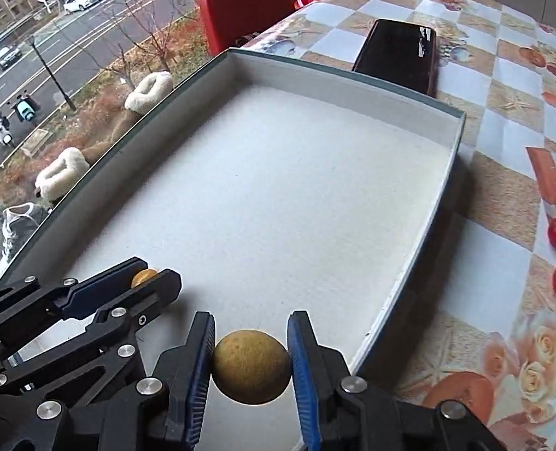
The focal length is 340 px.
Query: Next: the round tan fruit at [251, 374] or the point at [478, 171], which is closer to the camera?
Result: The round tan fruit at [251, 374]
Query: Is there a black phone in this image? Return a boolean.
Result: True
Query: If I'm looking through this camera, how far away is the point at [329, 139]? (in inches) No need to be exact.
Result: Approx. 9 inches
